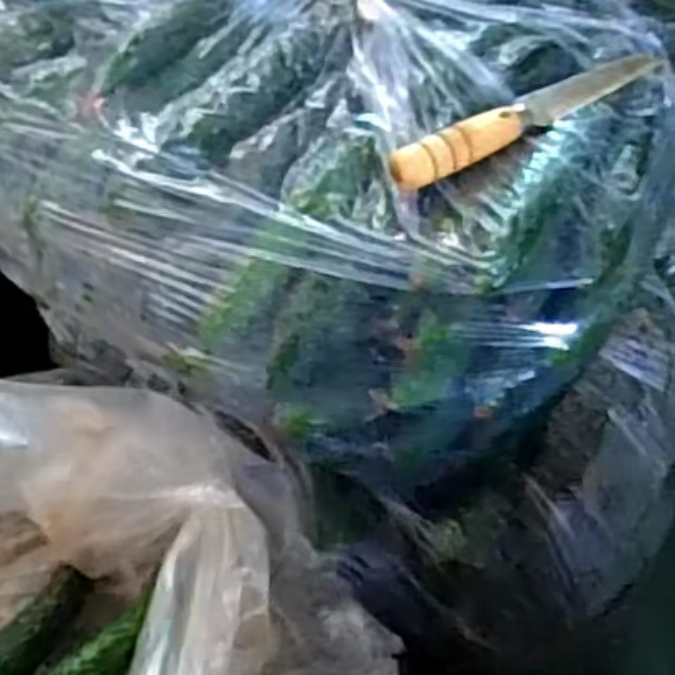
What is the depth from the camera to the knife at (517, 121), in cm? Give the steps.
Edges: (391, 176), (659, 57)
Physical size across the view ≈ 17.8 cm
Size in pixels = √((659 − 391)² + (176 − 57)²) = 293 px
Focal length ≈ 970 px
Distance = focal length × physical size ÷ size in pixels = 970 × 17.8 ÷ 293 = 58.9 cm
